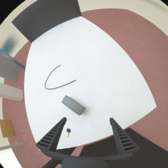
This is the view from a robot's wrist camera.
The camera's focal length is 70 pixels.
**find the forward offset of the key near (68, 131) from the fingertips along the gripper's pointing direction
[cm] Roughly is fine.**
Around 8 cm

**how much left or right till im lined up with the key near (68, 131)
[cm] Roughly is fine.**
Left by 10 cm

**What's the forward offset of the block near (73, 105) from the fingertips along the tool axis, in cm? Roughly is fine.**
Around 11 cm

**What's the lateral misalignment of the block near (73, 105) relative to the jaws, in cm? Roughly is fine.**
Left by 6 cm

